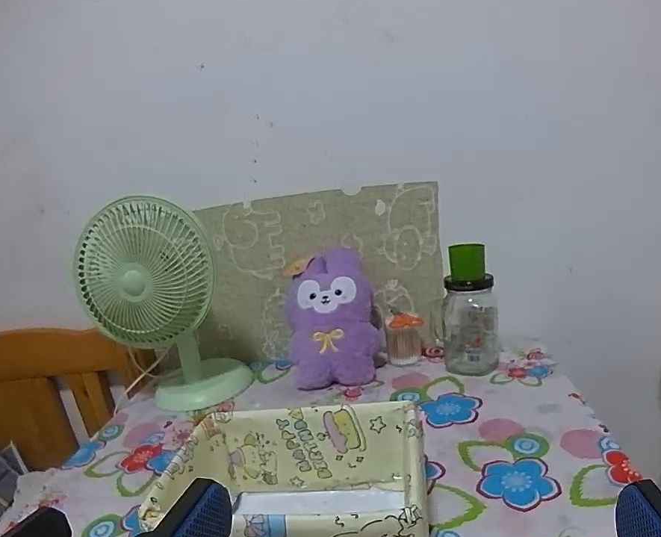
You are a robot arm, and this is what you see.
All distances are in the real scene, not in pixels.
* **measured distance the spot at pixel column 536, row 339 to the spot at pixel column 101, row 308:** 0.698 m.
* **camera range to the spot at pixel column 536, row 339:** 0.731 m.
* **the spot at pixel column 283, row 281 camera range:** 0.789 m.
